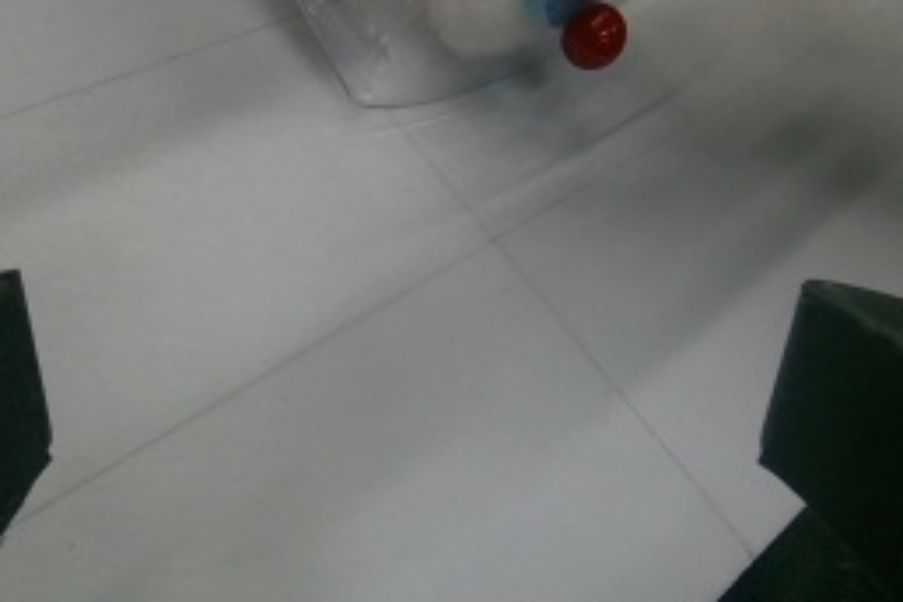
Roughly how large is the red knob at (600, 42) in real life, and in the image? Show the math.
Real size ≈ 1.6 cm
Edges: (574, 16), (616, 58)
Size in the image = √((616 - 574)² + (58 - 16)²) = 59 px
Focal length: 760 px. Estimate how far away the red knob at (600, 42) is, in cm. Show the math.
Depth = focal length · real size / size in the image = 760 · 1.6 / 59 = 20.6 cm
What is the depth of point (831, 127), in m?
0.267
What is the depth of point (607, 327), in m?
0.208
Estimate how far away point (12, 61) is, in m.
0.196
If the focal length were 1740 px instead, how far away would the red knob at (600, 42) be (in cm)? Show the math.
Depth = focal length · real size / size in the image = 1740 · 1.6 / 59 = 47.2 cm
